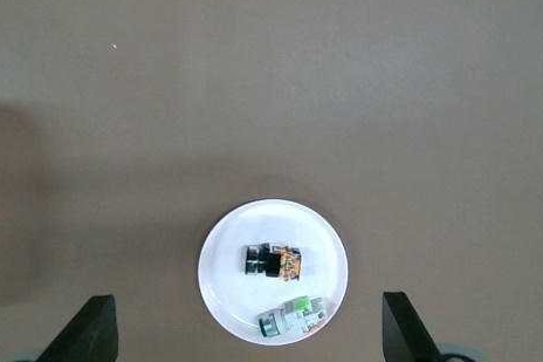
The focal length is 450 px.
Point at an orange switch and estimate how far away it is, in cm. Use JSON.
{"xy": [273, 261], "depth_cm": 54.5}
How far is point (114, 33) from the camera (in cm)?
55.2
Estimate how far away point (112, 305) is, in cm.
15.1
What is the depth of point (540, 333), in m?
0.58
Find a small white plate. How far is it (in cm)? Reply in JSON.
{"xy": [226, 279], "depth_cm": 56.9}
